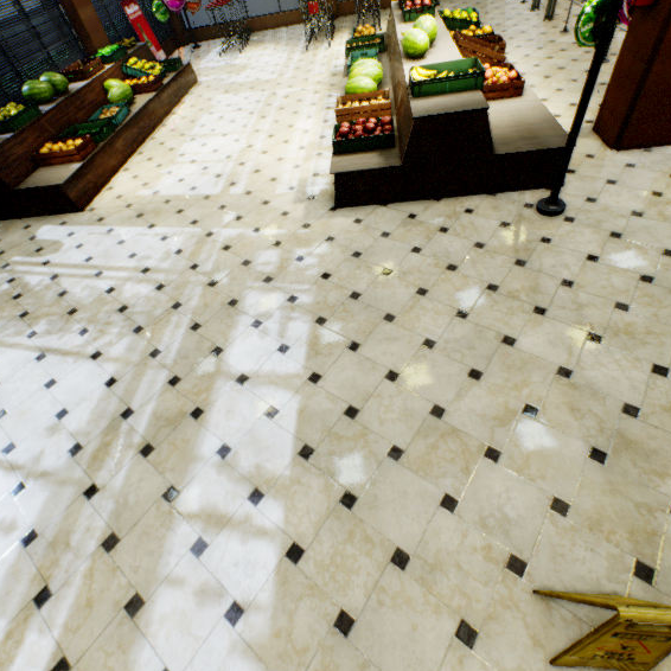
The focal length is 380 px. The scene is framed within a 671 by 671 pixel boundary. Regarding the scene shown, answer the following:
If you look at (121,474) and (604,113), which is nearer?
(121,474)

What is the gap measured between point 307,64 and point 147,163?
5.02 metres

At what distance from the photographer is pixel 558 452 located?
8.23 feet

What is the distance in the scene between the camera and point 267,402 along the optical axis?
3029 mm

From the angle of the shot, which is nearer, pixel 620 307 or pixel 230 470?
pixel 230 470

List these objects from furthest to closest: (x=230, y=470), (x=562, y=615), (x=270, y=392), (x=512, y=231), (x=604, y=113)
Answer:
(x=604, y=113) > (x=512, y=231) > (x=270, y=392) > (x=230, y=470) > (x=562, y=615)

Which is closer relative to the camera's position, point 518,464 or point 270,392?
point 518,464

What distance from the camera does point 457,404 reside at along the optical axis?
9.21ft

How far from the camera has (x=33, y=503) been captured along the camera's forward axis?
108 inches

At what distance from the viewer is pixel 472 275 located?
363cm

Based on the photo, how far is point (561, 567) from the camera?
6.98 ft

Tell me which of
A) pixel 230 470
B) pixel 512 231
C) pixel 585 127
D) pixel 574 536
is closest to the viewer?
pixel 574 536

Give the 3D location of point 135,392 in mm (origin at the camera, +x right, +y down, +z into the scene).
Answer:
(-1744, 496, 3264)

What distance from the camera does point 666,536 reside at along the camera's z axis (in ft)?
7.08

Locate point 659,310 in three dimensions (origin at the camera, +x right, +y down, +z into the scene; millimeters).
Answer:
(2582, -209, 3104)

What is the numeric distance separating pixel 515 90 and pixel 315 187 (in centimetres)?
285

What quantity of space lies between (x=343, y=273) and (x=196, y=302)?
1.57 m

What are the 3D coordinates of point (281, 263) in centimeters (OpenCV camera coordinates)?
(-60, -80, 414)

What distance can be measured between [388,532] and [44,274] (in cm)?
502

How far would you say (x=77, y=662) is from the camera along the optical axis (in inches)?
83.4

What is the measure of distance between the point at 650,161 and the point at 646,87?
79cm

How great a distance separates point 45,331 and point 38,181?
2.96 metres

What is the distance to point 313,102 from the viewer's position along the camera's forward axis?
7218mm
